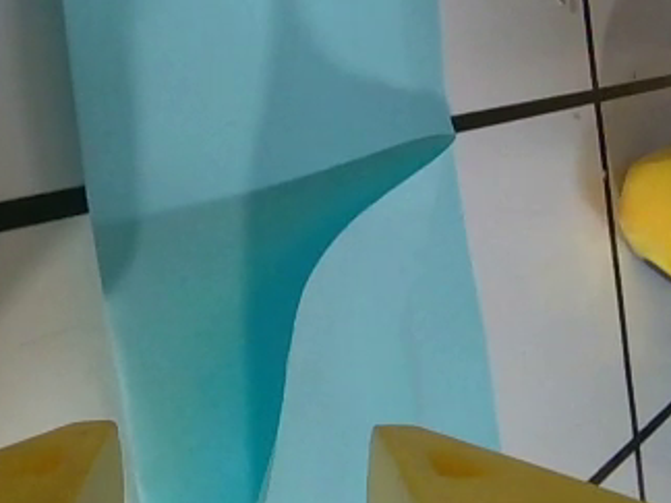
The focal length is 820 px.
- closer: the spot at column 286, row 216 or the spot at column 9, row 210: spot at column 9, row 210
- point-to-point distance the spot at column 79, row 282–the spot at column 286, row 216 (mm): 41
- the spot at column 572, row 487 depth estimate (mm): 80
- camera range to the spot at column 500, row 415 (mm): 196
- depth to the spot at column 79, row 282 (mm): 111
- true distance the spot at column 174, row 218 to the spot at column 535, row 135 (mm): 117
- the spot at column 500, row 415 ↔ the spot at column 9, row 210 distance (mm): 130
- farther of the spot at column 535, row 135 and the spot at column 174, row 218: spot at column 535, row 135
